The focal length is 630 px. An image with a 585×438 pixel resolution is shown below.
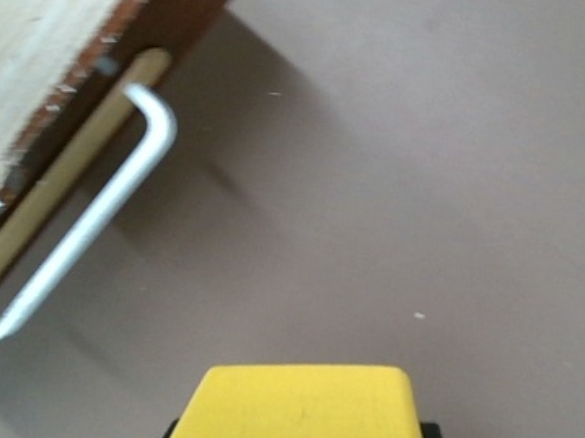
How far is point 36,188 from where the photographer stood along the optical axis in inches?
12.88

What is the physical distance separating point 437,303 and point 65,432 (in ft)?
0.996

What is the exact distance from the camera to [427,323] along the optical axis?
0.433 metres

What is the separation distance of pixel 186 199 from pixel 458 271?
20.3 cm

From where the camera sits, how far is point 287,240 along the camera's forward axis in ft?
1.494

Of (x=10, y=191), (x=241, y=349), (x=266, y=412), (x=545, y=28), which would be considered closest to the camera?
(x=266, y=412)

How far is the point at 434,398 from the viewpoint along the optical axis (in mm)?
433

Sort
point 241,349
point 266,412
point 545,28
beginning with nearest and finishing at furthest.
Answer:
point 266,412 → point 545,28 → point 241,349

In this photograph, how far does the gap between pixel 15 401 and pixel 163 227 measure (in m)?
0.186

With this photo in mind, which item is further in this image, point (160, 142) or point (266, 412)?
point (160, 142)

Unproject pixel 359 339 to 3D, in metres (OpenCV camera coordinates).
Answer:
(0.048, 0.086, 0.445)

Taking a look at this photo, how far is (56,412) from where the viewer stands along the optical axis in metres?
0.503

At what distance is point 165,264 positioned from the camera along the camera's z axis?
478 mm

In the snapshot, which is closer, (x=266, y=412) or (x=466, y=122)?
(x=266, y=412)

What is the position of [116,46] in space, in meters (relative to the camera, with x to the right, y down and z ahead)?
(-0.078, -0.077, 0.291)

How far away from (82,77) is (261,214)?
7.63 inches

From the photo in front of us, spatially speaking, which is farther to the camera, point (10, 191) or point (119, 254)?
point (119, 254)

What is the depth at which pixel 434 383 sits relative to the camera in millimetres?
433

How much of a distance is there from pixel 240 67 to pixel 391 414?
1.212ft

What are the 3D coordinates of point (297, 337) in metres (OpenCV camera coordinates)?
(0.004, 0.086, 0.456)

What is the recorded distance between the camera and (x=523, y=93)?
0.414 m

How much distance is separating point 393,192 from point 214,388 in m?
0.314

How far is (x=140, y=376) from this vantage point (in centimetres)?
48.5
